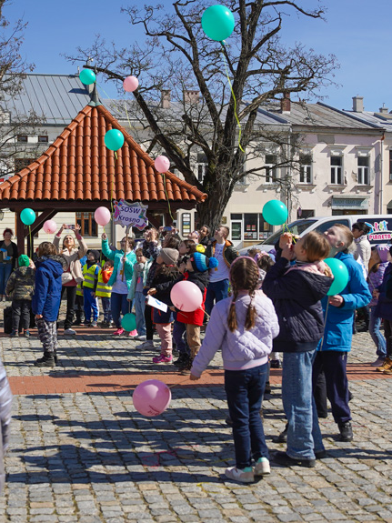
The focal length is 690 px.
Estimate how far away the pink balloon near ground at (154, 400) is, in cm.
534.8
